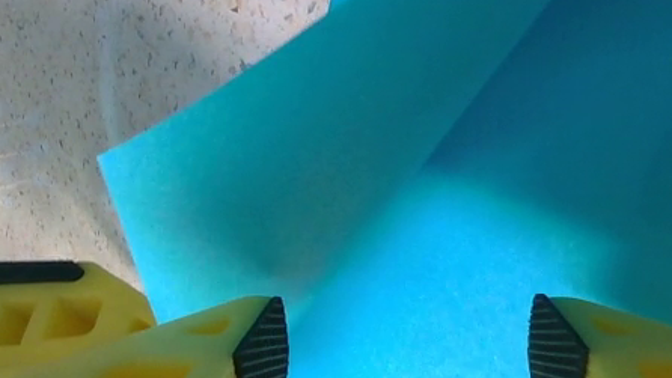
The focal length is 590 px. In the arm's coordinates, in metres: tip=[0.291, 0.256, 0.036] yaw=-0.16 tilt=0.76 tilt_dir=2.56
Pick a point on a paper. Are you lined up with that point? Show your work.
Paper: pixel (413, 172)
Spot straight below the gripper: (503, 265)
Gap right in the image ≈ -0.020 m
Gap up in the image ≈ 0.016 m
Image right, in the arm's axes = (cos(yaw), sin(yaw)) = (cos(-0.16), sin(-0.16)) = (0.987, -0.159)
Image up, in the arm's axes = (-sin(yaw), cos(yaw)) = (0.159, 0.987)
Move = gap right × image right + gap up × image up = -0.020 × (0.987, -0.159) + 0.016 × (0.159, 0.987) = (-0.017, 0.019) m
Target = tip + move = (0.291, 0.256) + (-0.017, 0.019) = (0.274, 0.275) m
Length of the move = √((-0.017)² + 0.019²) = 0.025 m
Lined up (within 0.02 m)? 0.025 ≥ 0.02, so no
